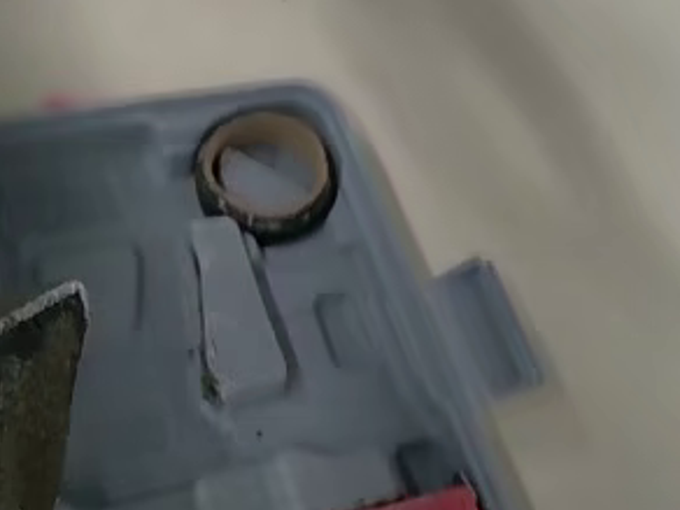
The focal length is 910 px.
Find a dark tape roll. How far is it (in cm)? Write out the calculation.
Location: (278, 129)
Endpoints: (202, 138), (329, 206)
Apparent span = √((329 - 202)² + (206 - 138)²) = 144 px
Actual span ≈ 4.3 cm
Depth = focal length × actual span / apparent span = 910 × 4.3 / 144 = 27.2 cm
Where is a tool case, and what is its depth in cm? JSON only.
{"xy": [268, 390], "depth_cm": 23.7}
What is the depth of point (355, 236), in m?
0.267
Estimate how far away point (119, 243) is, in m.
0.254
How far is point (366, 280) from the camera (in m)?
0.260
